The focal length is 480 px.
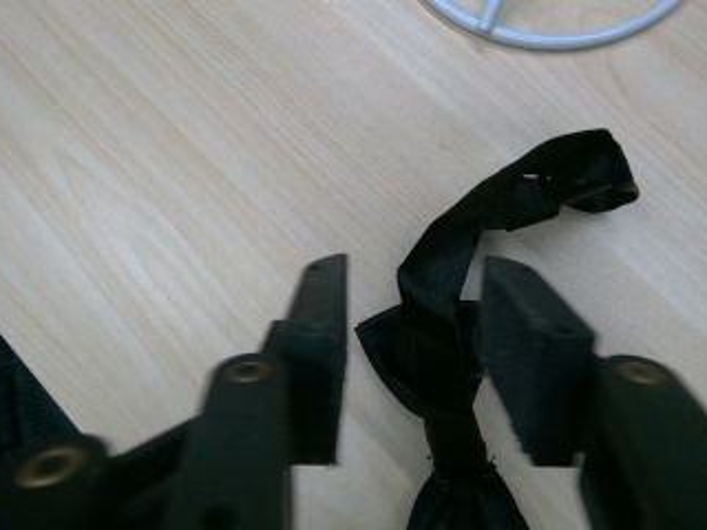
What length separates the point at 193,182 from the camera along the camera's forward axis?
0.648 ft

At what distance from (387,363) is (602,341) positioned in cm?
7.8

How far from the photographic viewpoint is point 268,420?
6.1cm

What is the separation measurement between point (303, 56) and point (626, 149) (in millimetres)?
134

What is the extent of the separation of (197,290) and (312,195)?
2.30 inches

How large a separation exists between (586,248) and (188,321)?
0.505 feet

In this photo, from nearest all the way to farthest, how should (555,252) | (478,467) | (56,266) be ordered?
(478,467)
(555,252)
(56,266)

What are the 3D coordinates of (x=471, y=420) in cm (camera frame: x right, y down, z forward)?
(3.8, 5.0, 15.2)

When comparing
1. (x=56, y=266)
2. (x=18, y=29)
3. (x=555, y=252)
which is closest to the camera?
(x=555, y=252)

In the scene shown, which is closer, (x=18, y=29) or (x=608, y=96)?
(x=608, y=96)

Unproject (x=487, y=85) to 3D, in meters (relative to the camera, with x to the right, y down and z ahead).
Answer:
(0.053, -0.072, 0.189)

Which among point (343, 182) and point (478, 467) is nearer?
point (478, 467)

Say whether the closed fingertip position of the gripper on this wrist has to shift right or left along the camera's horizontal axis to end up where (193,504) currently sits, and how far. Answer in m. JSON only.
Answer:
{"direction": "left", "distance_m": 0.030}

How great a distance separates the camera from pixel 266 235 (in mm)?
190

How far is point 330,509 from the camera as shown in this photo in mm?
173

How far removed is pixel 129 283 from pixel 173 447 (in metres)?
0.144

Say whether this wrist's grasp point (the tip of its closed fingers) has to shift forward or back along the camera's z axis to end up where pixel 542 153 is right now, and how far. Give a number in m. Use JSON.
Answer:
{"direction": "forward", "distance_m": 0.046}

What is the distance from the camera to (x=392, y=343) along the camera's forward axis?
0.167 m

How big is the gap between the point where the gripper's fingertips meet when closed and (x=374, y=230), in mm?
77

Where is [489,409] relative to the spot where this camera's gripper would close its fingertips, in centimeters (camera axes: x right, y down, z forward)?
(3.6, 4.6, 5.9)

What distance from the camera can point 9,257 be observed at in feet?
0.661

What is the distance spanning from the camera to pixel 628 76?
0.183m

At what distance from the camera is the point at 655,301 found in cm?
17.0

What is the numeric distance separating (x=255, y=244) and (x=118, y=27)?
118 mm

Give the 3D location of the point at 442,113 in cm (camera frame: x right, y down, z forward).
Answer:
(3.6, -6.0, 19.0)

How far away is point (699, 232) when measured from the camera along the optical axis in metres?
0.172

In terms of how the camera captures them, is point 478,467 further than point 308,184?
No
